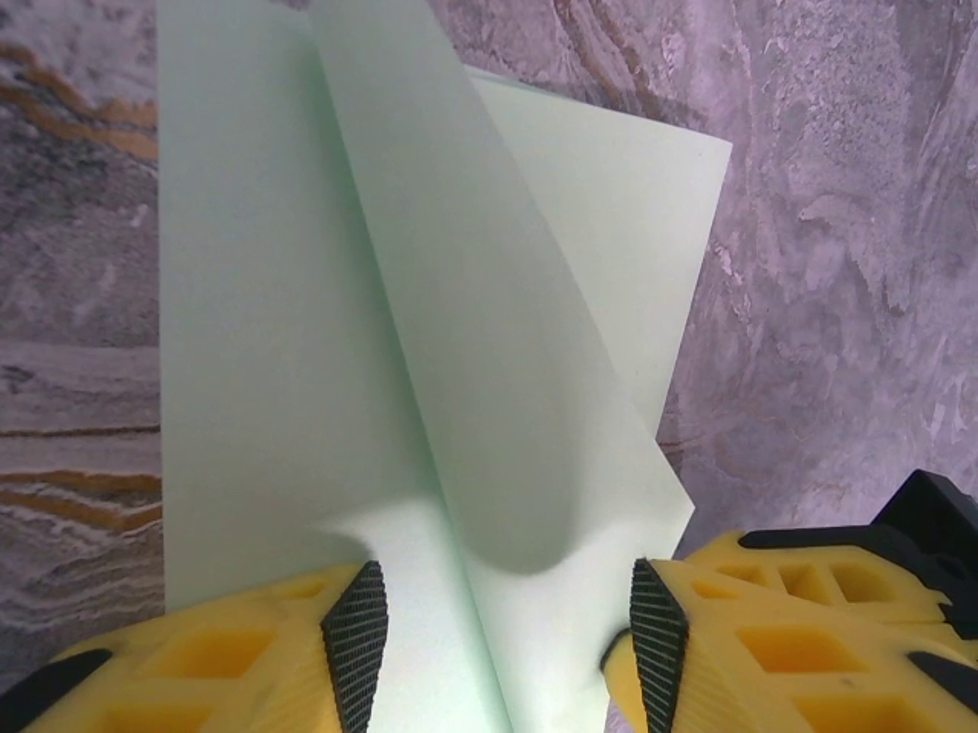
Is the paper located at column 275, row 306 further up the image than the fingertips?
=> yes
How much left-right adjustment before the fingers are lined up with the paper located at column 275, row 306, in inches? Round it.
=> left: 1in
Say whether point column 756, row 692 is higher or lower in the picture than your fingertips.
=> lower
